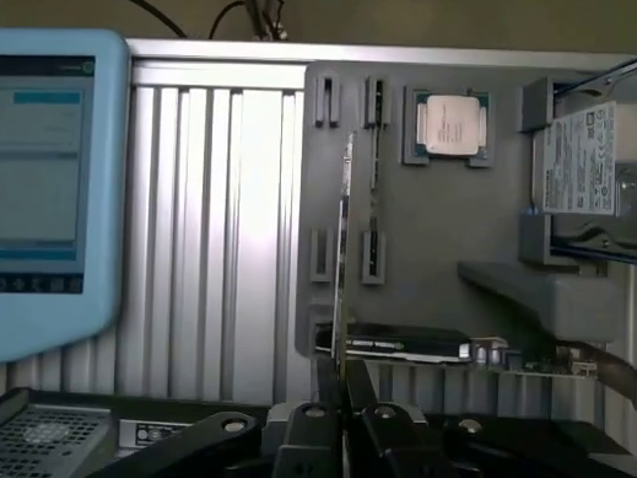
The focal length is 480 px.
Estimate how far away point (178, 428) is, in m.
0.337
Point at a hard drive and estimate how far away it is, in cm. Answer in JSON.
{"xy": [613, 171], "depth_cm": 25.7}
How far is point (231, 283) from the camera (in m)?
0.362
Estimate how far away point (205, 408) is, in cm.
34.2
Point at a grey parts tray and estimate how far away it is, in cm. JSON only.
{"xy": [438, 213], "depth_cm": 35.2}
